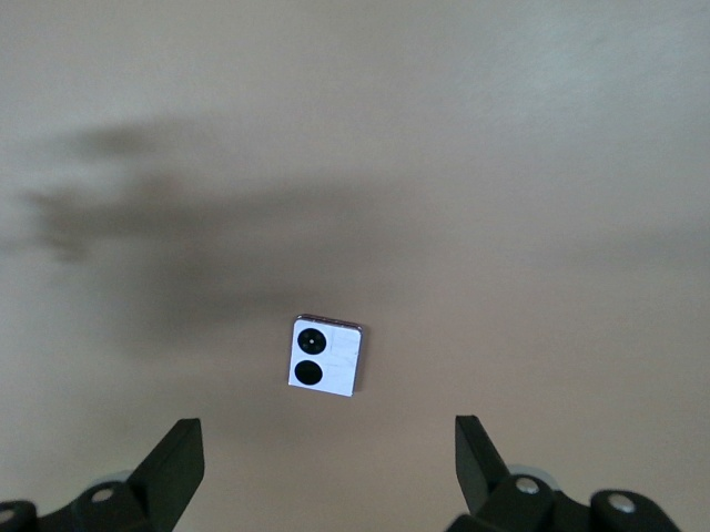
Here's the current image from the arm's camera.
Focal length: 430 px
**Report the depth value at the spot at (x=17, y=346).**
The spot at (x=17, y=346) sits about 53.8 cm away.

**distance camera the spot at (x=462, y=463)**
Somewhere near 14.0 cm.

**Is the spot at (x=622, y=152) less than 19 cm out from the lens? Reply YES or NO.**
NO

**I want to know how far the spot at (x=89, y=147) is from the camera.**
Around 45.0 cm.

**What's the z-distance of the spot at (x=257, y=231) from the camera?**
Roughly 45.5 cm.

**Let me check the distance from the spot at (x=17, y=346) to the spot at (x=622, y=152).**
~71.7 cm

